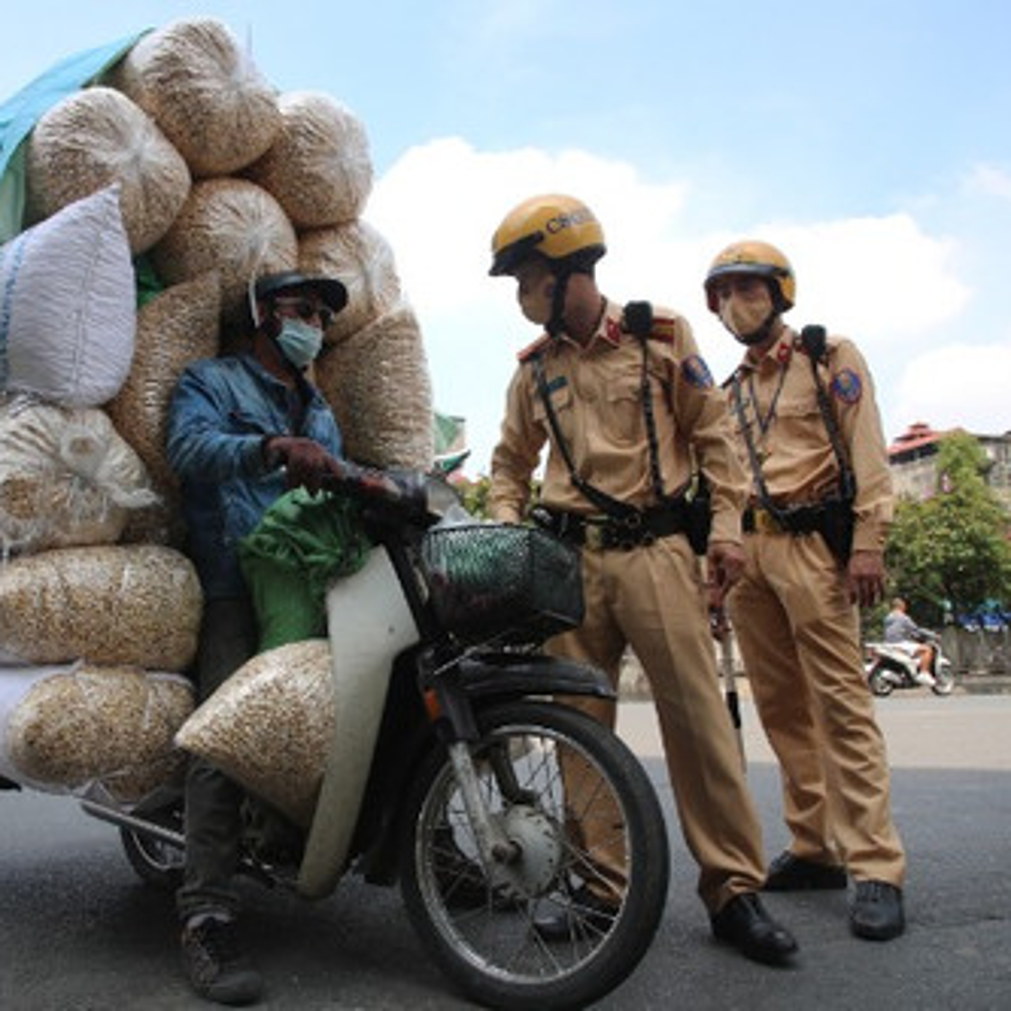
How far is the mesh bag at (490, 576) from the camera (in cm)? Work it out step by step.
Endpoints: (422, 580), (582, 580)
Actual size ≈ 35.6 cm
Size in the image = 582 - 422 = 160 px
Focal length ≈ 1120 px
Depth = focal length × actual size / size in the image = 1120 × 35.6 / 160 = 249.2 cm
